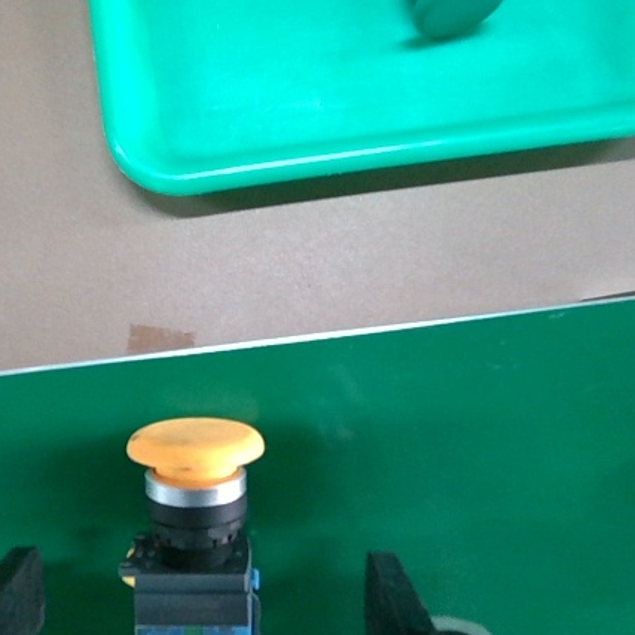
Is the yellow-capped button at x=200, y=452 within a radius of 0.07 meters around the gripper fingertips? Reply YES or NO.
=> YES
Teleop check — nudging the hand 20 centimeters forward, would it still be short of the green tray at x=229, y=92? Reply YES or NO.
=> NO
